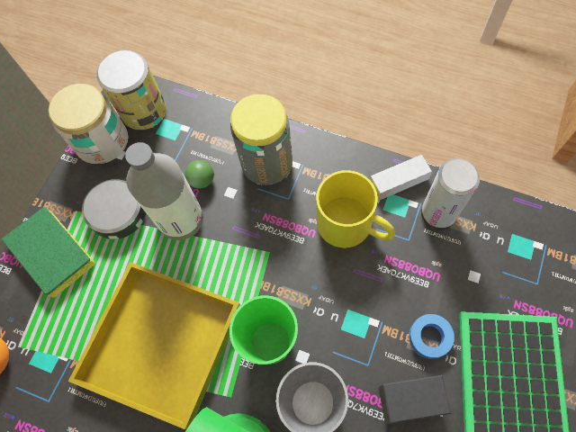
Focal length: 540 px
### From the camera's point of view, which is nearer: the spot at (428, 396) or the can near (131, 89)? Reply in plain English.
The spot at (428, 396) is the nearer one.

### From the camera's point of view, which is nearer: the sponge near (48, 252) or the bottle near (163, 192)? Reply in plain English.
The bottle is the nearer one.

### From the camera's point of view, which is nearer: the spot at (30, 193) or the spot at (323, 208)? Reply in plain English.
The spot at (323, 208) is the nearer one.

### From the camera's point of view, which is nearer: the spot at (57, 138) or the spot at (127, 105)? Reply in plain English.
The spot at (127, 105) is the nearer one.

### From the camera's point of view, which is nearer: the spot at (11, 217) or the spot at (186, 218)? Reply in plain English.
The spot at (186, 218) is the nearer one.

### What's the distance between the sponge near (48, 252) and the bottle near (163, 192)? Roughly is fine. Reply in plain English.
It comes to 23cm.

